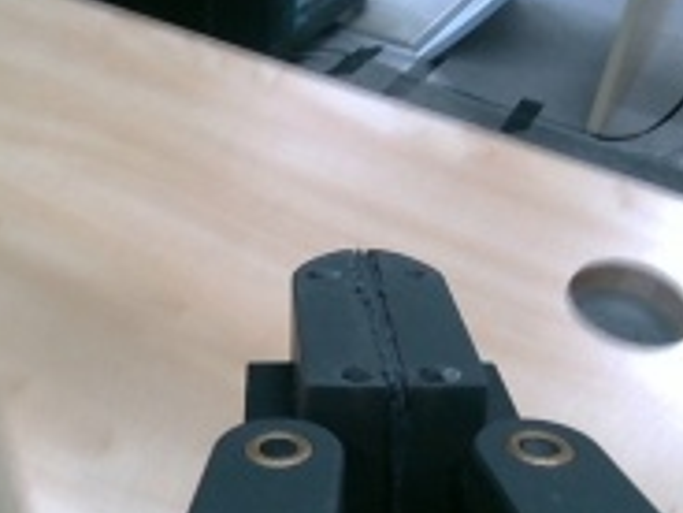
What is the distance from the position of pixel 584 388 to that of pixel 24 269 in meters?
0.226

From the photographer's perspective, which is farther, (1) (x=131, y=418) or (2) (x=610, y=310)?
(2) (x=610, y=310)

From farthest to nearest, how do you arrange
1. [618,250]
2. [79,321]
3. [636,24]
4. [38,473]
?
1. [636,24]
2. [618,250]
3. [79,321]
4. [38,473]

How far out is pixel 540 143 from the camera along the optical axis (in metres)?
1.574

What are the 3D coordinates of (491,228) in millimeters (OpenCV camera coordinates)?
(66, -12, 363)

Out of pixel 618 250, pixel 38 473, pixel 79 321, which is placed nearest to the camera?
pixel 38 473

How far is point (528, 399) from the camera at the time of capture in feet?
0.960

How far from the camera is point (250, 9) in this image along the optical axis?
1476mm

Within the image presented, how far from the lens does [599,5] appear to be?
2.027m

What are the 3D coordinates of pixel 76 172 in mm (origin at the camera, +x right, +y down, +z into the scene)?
(-126, -40, 376)

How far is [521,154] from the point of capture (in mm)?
409

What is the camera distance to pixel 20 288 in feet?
1.043

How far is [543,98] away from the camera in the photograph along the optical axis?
1.691m

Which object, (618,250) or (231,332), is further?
(618,250)

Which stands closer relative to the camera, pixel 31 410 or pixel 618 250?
pixel 31 410

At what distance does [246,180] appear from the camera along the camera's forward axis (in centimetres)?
37.9

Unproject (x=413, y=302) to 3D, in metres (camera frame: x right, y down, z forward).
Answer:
(0.008, 0.006, 0.097)

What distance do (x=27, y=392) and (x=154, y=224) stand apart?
0.325ft

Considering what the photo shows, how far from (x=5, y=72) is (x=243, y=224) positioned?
190 millimetres

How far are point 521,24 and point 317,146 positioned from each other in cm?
167.6

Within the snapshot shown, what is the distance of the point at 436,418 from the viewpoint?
0.080 metres

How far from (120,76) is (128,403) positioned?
9.00 inches

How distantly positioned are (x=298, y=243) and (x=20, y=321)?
11.8 cm
